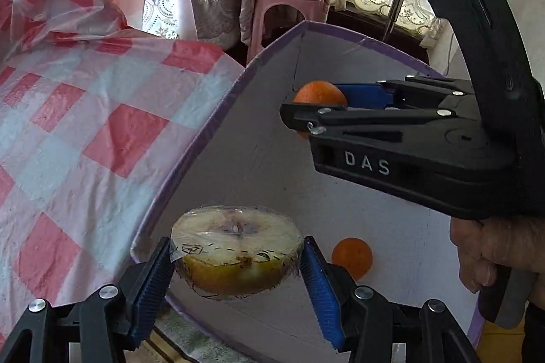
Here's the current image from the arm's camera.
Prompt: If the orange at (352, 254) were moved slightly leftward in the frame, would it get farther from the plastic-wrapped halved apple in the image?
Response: no

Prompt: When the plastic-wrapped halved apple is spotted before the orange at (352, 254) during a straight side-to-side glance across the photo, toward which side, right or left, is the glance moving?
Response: right

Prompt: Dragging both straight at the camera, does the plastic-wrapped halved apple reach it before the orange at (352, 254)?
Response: yes

